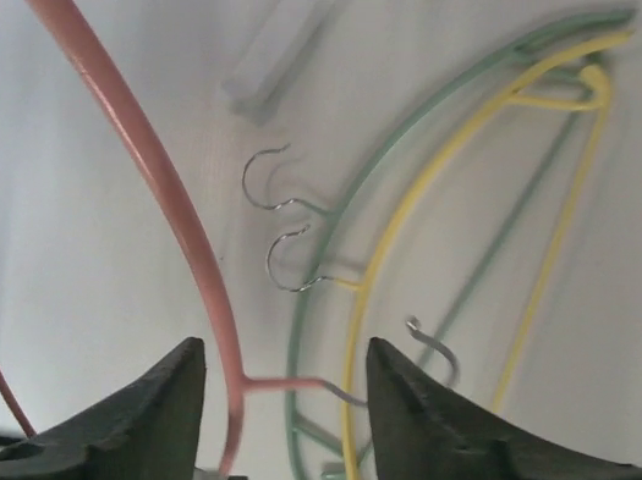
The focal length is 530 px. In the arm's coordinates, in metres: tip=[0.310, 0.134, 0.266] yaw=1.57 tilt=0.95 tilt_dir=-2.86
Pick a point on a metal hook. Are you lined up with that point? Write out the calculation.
Metal hook: at (321, 211)
Going straight down, the gripper lands at: (416, 311)
Gap right in the picture ≈ -0.072 m
Gap up in the picture ≈ 0.076 m
Picture right, in the arm's axes = (cos(yaw), sin(yaw)) = (cos(1.57), sin(1.57)) = (0.001, 1.000)
Picture up, in the arm's axes = (-sin(yaw), cos(yaw)) = (-1.000, 0.001)
Move = gap right · picture right + gap up · picture up = -0.072 · (0.001, 1.000) + 0.076 · (-1.000, 0.001) = (-0.076, -0.072) m
Goal = tip + move = (0.310, 0.134) + (-0.076, -0.072) = (0.234, 0.062) m
Length of the move = √((-0.076)² + (-0.072)²) = 0.105 m
Lined up (within 0.02 m)? 0.105 ≥ 0.02, so no
